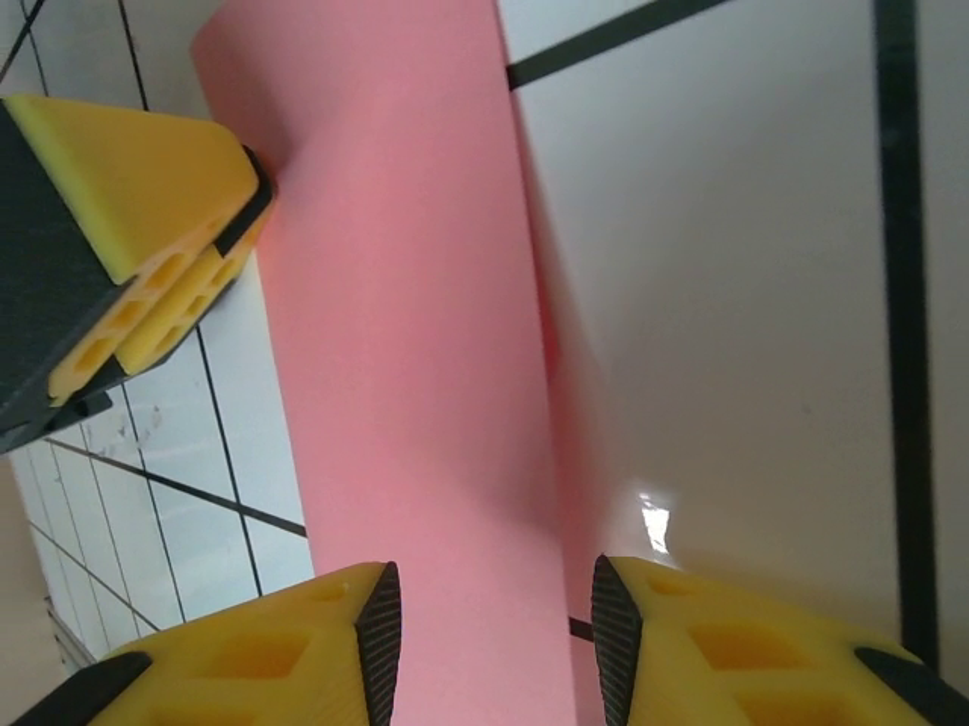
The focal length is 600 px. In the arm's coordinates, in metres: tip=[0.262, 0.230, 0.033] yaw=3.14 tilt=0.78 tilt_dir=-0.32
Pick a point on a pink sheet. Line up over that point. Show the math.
Pink sheet: at (374, 105)
Going straight down, the gripper lands at: (581, 534)
Gap right in the image: about -0.048 m
Gap up in the image: about 0.080 m
Image right, in the arm's axes = (cos(yaw), sin(yaw)) = (cos(3.14), sin(3.14)) = (-1.000, 0.002)
Image up, in the arm's axes = (-sin(yaw), cos(yaw)) = (-0.002, -1.000)
Move = gap right * image right + gap up * image up = -0.048 * (-1.000, 0.002) + 0.080 * (-0.002, -1.000) = (0.048, -0.080) m
New position = tip + move = (0.262, 0.230) + (0.048, -0.080) = (0.310, 0.150) m
Distance to move = sqrt(0.048^2 + (-0.080)^2) = 0.093 m
Already lined up (within 0.02 m)? 0.093 >= 0.02, so no
